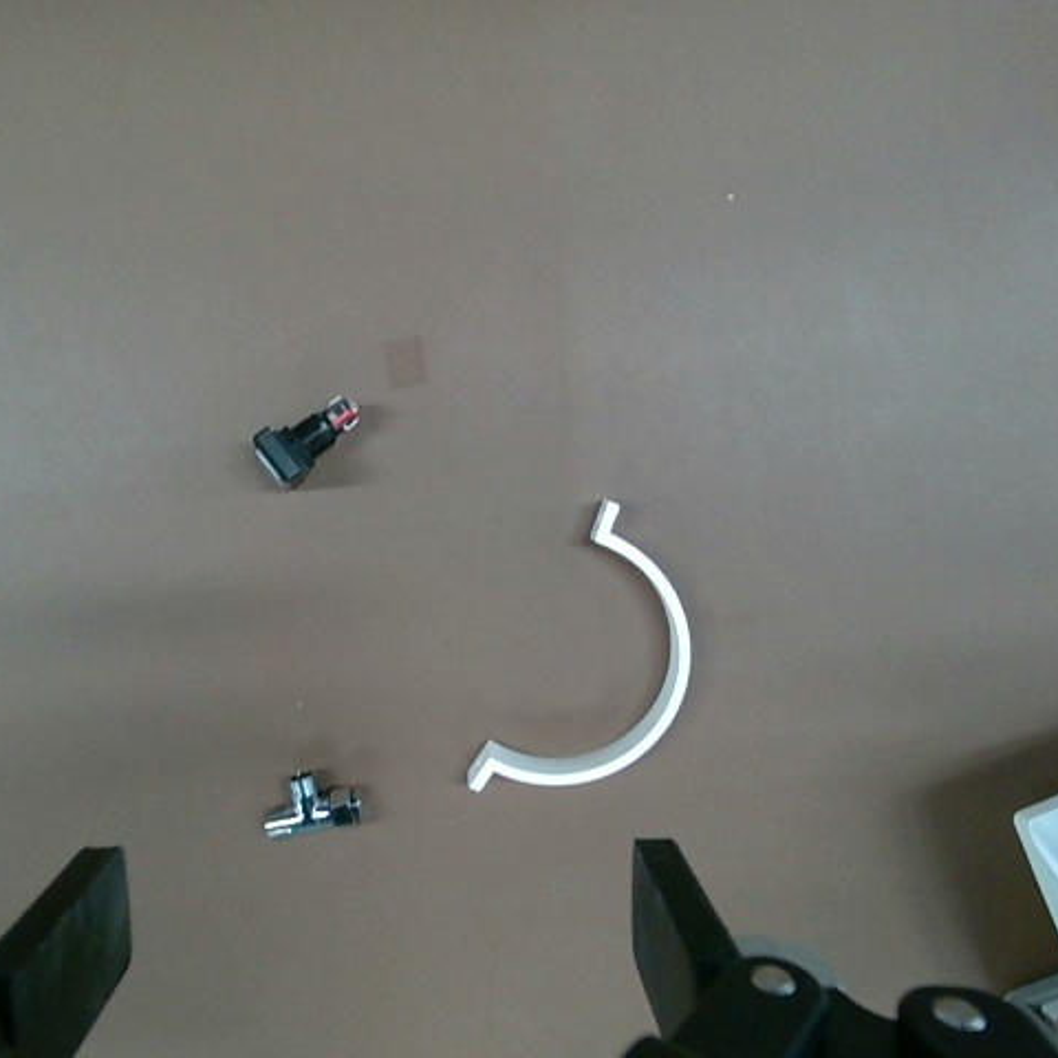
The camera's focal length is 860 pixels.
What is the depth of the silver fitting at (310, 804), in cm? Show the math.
Actual size: about 3.7 cm
Endpoints: (304, 771), (315, 830)
Apparent size = sqrt((315 - 304)^2 + (830 - 771)^2) = 60 px
Depth = focal length * actual size / apparent size = 860 * 3.7 / 60 = 53.0 cm
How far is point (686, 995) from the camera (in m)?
0.12
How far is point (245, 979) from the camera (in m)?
0.56
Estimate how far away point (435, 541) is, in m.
0.53
